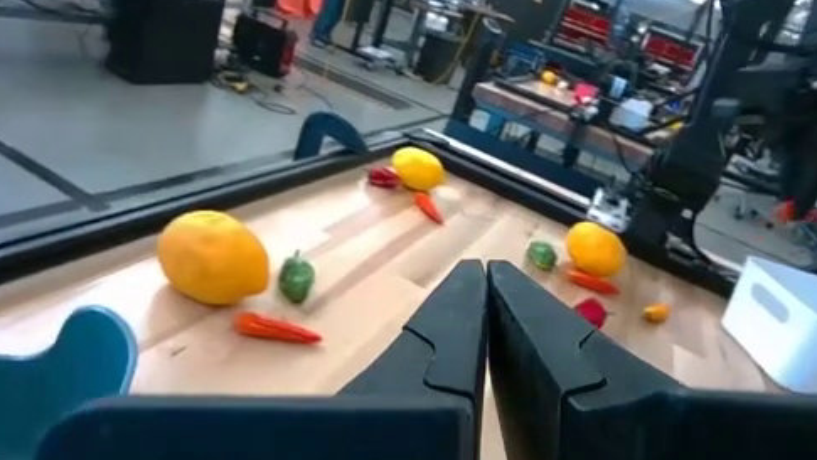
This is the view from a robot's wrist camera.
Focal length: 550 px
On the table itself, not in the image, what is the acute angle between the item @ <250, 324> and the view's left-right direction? ~3 degrees
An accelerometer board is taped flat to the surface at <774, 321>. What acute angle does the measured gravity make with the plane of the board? ~4 degrees
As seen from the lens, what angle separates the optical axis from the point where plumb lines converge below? ~65 degrees
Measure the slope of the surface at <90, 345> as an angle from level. ~73 degrees
